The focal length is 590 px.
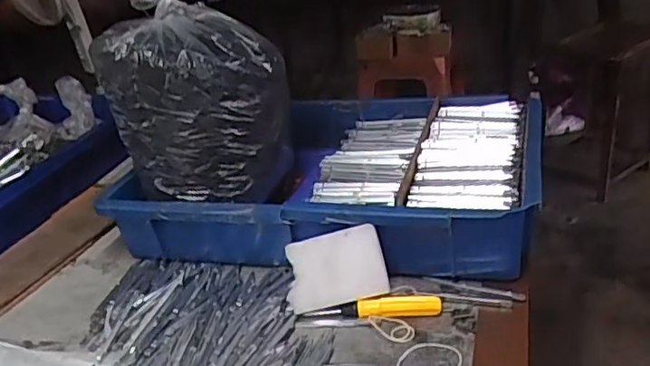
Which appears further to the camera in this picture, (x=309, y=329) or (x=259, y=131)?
(x=259, y=131)

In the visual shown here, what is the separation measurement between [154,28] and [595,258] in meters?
1.250

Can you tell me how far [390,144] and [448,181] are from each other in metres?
0.139

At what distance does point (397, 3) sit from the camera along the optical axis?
158.1 centimetres

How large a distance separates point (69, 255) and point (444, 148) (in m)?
0.411

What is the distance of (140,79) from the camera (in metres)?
0.537

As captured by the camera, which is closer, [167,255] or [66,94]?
[167,255]

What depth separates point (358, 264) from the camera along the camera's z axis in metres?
0.501

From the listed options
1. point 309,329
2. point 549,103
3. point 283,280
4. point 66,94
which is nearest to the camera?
point 309,329

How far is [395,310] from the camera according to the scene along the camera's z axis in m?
0.488

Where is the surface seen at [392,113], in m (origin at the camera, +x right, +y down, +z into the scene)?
(0.080, -0.082, 0.704)

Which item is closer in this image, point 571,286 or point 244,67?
point 244,67

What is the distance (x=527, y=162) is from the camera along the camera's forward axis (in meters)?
0.540

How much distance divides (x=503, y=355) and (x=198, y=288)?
10.96 inches

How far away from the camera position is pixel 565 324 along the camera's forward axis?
4.156 ft

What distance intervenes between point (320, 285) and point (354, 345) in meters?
0.058

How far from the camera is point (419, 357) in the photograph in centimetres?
44.7

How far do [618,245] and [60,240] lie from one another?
4.277ft

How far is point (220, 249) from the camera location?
22.86 inches

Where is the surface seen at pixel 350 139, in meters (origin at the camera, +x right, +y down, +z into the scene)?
(0.030, -0.051, 0.690)

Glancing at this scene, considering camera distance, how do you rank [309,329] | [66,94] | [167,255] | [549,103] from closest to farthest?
1. [309,329]
2. [167,255]
3. [66,94]
4. [549,103]

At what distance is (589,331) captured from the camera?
124.3 centimetres

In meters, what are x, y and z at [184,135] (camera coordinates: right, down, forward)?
(-0.132, -0.044, 0.556)
